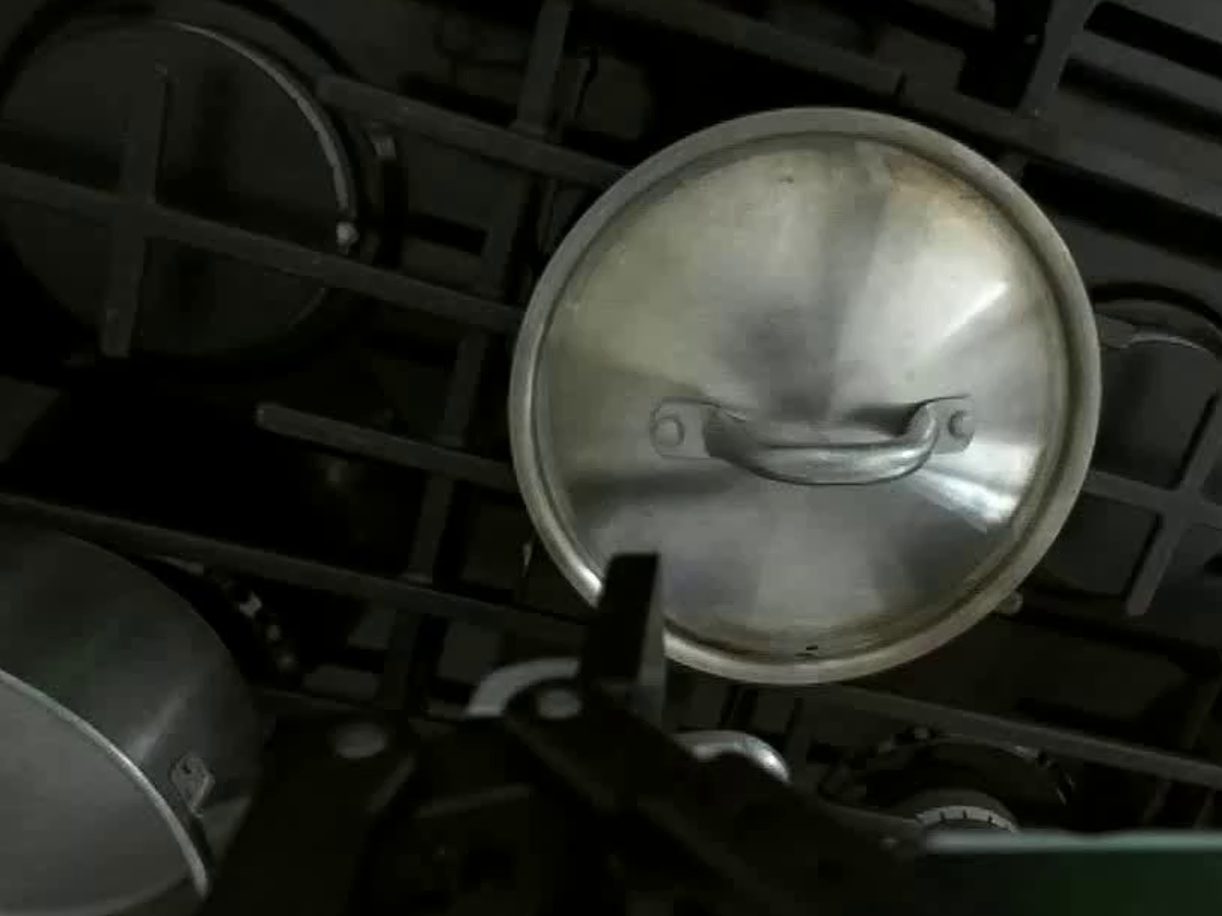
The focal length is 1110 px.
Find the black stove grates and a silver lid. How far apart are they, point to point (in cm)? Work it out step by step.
Black stove grates: at (323, 264), depth ≈ 33.2 cm
Silver lid: at (806, 342), depth ≈ 35.1 cm
Difference across the image ≈ 14.8 cm
Depth difference = 35.1 − 33.2 = 1.9 cm
Straight-line distance = √(difference across the image² + depth difference²) = √(14.8² + 1.9²) = 14.9 cm
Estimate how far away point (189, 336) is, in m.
0.366
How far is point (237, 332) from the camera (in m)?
0.369
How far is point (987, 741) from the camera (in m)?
0.443
